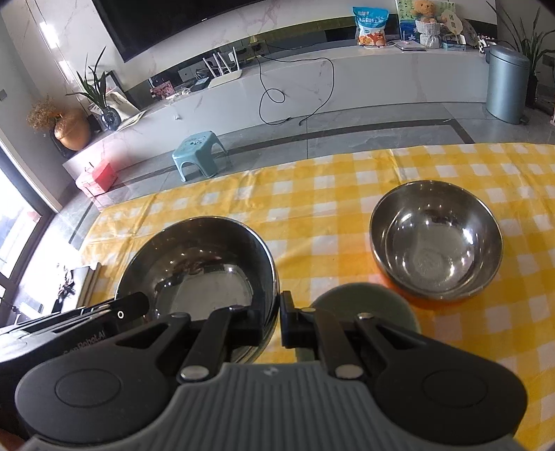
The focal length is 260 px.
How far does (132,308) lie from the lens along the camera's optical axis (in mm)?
149

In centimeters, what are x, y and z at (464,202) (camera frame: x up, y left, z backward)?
(2.3, -17.8, -20.4)

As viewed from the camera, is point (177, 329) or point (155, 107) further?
point (155, 107)

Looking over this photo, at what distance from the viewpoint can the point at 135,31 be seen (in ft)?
3.435

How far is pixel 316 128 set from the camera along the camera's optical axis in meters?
1.228

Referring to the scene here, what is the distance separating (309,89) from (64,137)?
70.75 inches

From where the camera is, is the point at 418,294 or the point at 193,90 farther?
the point at 193,90

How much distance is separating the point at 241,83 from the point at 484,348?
1.399 m

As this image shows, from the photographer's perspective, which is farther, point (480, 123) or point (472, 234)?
point (480, 123)

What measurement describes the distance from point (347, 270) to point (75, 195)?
7.968ft

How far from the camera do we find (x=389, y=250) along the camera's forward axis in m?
0.215

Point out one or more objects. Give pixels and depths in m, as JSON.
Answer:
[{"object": "desk", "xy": [347, 194], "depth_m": 0.342}, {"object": "orange-based steel bowl", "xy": [435, 240], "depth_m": 0.220}, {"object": "large steel bowl", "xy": [200, 268], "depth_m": 0.187}, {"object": "green dish", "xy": [366, 298], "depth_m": 0.201}]

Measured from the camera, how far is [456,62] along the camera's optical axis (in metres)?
0.933

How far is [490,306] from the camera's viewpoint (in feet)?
0.628

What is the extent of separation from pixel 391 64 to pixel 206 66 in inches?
40.97

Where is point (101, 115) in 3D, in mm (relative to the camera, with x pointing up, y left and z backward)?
(772, 1208, -1406)

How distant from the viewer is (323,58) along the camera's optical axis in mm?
1105

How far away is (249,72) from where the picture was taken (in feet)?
3.986
